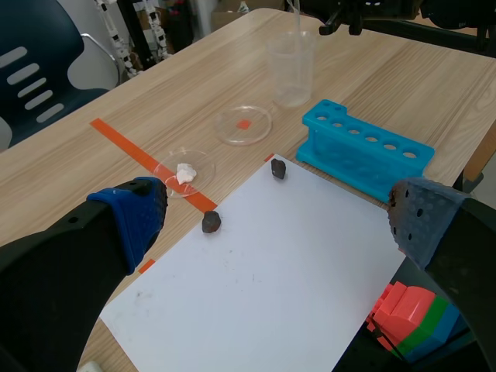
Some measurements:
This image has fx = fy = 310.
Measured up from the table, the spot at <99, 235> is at 24.6 cm.
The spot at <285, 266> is 0.0 cm above the table.
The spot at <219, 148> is 0.0 cm above the table.
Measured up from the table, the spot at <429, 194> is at 23.6 cm.
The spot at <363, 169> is 1.9 cm above the table.
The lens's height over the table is 31.3 cm.
